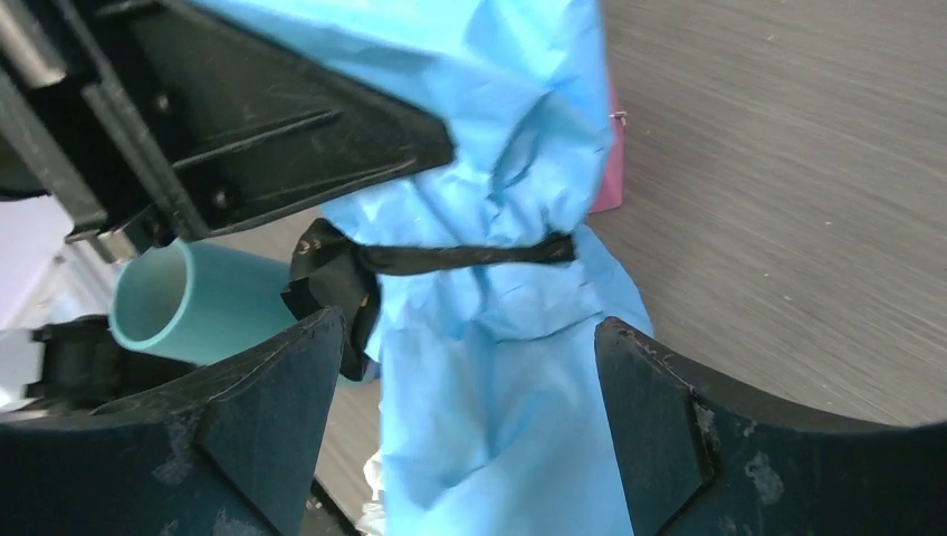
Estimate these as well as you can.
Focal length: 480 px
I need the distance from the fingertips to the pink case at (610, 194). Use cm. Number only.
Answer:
28.7
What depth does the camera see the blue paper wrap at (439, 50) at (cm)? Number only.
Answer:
11.8
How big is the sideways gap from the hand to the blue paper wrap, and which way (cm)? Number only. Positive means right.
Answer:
-0.6
